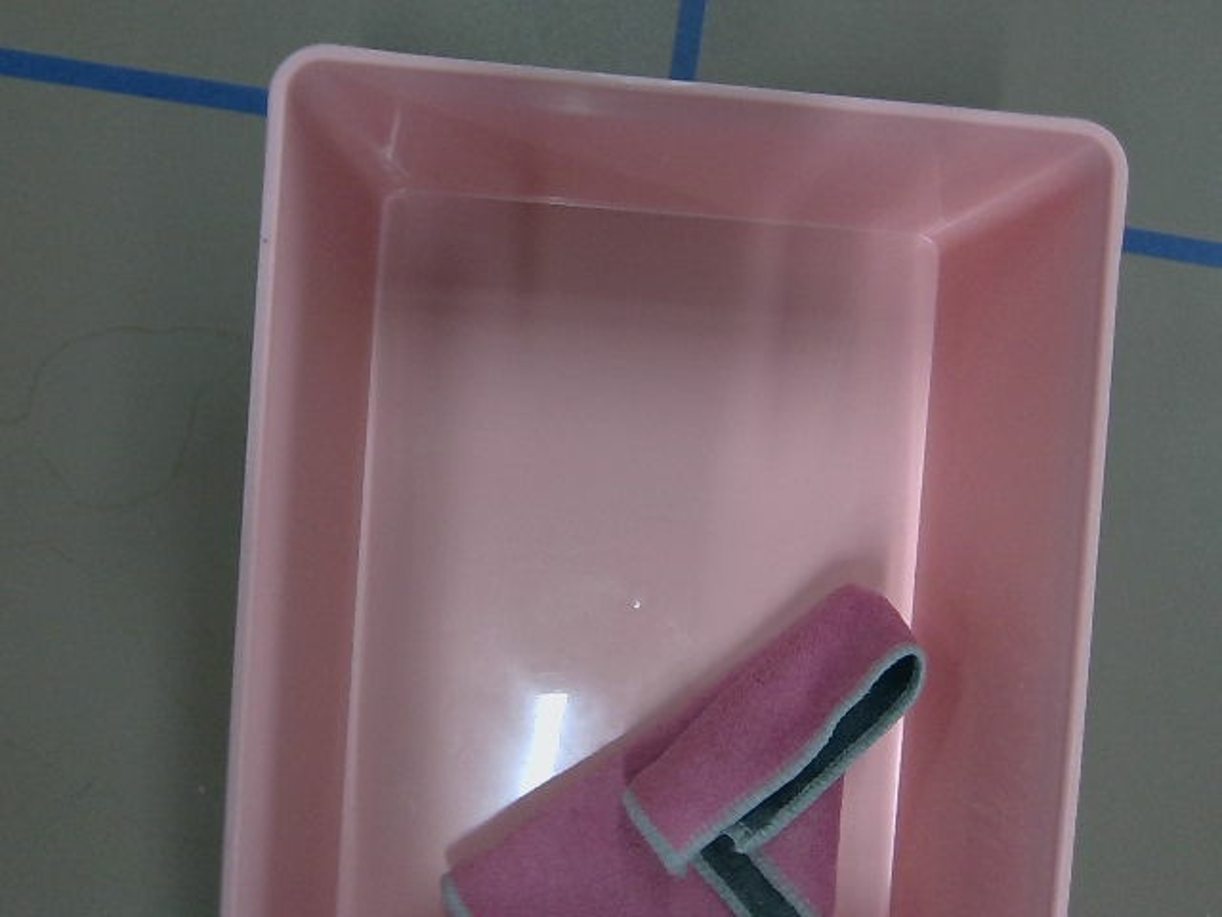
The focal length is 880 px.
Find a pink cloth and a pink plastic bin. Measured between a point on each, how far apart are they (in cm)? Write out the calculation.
Pink cloth: at (711, 816), depth ~ 30.7 cm
Pink plastic bin: at (634, 363), depth ~ 34.9 cm
Gap across the image ~ 16.4 cm
Depth gap = 34.9 - 30.7 = 4.2 cm
Distance = sqrt(gap across the image**2 + depth gap**2) = sqrt(16.4**2 + 4.2**2) = 16.9 cm
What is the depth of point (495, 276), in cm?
34.5
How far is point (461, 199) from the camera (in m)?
0.34
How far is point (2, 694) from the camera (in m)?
0.34
